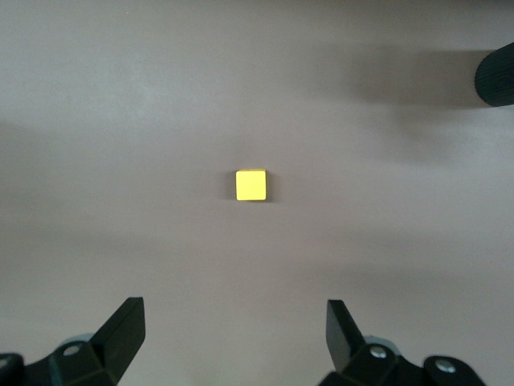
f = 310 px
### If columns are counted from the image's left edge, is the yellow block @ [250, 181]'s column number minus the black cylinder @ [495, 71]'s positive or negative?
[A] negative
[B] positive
[A]

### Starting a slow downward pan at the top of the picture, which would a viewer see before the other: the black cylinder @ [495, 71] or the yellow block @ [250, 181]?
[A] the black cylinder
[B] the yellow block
[A]

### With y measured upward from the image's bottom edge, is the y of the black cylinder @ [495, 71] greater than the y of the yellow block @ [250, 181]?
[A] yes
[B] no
[A]

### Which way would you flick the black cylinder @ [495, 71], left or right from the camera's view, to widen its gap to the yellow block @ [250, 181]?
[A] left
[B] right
[B]

